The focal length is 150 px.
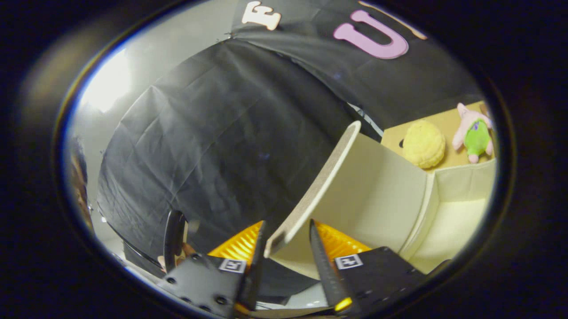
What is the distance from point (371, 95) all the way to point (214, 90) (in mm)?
814

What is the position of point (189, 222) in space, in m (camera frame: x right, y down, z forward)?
(-0.434, 0.292, 0.494)

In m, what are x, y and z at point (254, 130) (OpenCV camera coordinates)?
(-0.137, -0.169, 0.589)

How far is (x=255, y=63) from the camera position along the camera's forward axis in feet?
2.052

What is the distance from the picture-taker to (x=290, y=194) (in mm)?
584

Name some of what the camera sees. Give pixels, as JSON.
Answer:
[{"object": "raised lid", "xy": [317, 186]}, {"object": "open storage box", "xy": [443, 212]}]

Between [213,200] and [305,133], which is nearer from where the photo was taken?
[213,200]

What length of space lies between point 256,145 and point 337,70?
2.092 ft

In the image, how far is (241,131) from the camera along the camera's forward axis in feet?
1.896

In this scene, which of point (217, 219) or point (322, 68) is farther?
point (322, 68)

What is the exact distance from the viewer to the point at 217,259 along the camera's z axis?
64mm

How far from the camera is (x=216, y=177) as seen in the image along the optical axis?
1.771ft

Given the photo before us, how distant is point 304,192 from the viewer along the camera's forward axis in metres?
0.595

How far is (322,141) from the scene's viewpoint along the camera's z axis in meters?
0.639

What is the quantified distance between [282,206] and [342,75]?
814 millimetres

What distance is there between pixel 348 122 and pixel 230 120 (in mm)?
586

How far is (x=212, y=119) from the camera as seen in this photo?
0.558 m
